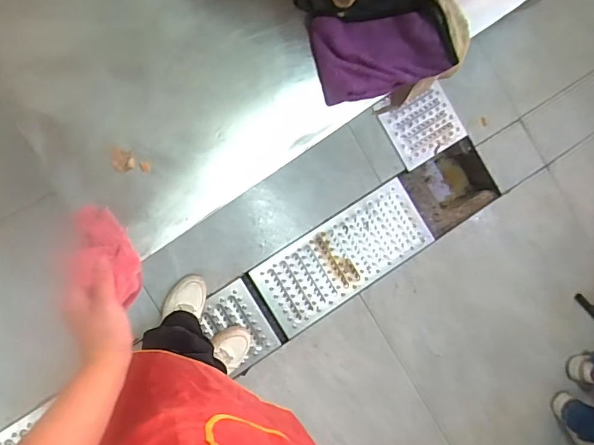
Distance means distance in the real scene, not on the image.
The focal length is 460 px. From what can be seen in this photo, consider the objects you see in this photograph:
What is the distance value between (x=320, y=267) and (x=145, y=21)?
3.391 ft

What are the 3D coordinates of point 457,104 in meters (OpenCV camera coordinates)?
(0.565, -0.424, 1.713)

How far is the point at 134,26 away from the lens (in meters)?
0.545

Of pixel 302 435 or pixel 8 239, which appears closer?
pixel 302 435

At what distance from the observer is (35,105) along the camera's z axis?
0.513m

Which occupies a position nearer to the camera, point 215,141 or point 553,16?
point 215,141

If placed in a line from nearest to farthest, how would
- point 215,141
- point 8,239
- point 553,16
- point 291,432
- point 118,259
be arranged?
point 118,259 < point 215,141 < point 291,432 < point 8,239 < point 553,16

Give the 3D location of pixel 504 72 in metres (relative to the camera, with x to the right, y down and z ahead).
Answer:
(0.694, -0.511, 1.640)

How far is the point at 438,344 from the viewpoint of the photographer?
1.578 metres

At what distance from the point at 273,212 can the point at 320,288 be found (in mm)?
284

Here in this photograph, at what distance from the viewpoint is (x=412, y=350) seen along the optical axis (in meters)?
1.557

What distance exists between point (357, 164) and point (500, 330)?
0.751 metres

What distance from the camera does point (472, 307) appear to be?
5.266ft

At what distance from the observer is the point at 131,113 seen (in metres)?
0.543

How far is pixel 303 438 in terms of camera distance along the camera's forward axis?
2.379 ft

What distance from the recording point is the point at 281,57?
1.949 ft

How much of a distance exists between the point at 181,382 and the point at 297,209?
87.5cm

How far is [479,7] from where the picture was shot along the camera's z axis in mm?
698

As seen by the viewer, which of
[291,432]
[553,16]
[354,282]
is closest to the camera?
[291,432]

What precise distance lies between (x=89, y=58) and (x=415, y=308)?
130.7 centimetres

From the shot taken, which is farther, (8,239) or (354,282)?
(354,282)

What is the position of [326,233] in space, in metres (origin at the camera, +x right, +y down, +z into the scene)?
(0.088, 0.036, 1.483)

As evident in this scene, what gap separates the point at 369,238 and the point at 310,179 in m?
0.277
